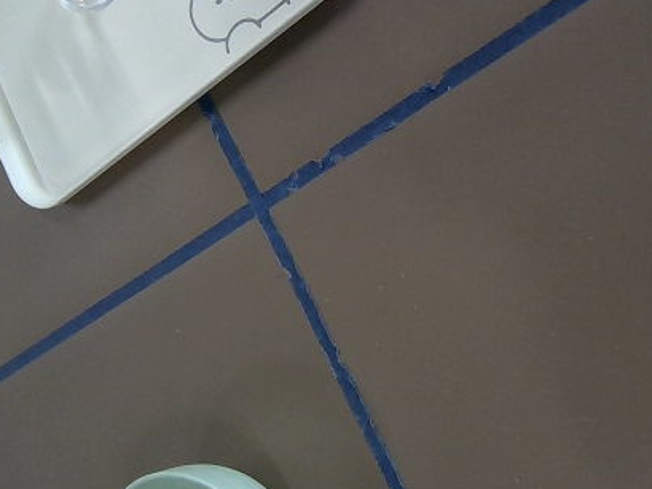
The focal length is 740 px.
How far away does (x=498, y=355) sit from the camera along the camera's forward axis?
1.262 feet

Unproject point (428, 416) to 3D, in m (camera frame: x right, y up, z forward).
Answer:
(0.056, -0.094, 0.409)

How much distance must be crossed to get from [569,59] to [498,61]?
0.116ft

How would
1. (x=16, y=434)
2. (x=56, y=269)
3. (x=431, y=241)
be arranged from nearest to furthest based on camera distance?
(x=431, y=241), (x=56, y=269), (x=16, y=434)

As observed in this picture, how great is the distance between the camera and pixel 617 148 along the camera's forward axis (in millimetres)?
341

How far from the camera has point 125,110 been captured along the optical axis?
484 millimetres

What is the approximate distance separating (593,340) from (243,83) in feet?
0.800

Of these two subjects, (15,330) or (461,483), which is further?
(15,330)

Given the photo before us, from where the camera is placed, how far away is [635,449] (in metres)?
0.357

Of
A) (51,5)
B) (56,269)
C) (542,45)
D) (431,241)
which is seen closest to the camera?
(542,45)

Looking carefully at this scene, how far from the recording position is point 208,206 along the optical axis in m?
0.464

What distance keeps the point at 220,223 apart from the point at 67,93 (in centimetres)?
15.0

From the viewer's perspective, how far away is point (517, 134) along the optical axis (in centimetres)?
36.3

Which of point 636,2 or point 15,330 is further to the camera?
point 15,330

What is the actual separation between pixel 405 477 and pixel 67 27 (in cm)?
36.2

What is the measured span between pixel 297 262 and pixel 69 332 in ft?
0.659

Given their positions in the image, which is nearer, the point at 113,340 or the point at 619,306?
the point at 619,306

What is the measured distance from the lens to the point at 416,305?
403 mm

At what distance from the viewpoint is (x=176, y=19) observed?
45.4 centimetres

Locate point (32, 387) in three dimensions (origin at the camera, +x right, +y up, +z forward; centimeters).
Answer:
(-21.7, -10.6, 56.6)

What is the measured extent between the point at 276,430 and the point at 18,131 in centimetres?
28.1

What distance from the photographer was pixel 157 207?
48.4 centimetres

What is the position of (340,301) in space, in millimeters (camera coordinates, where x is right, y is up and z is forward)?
(8, -33, 427)
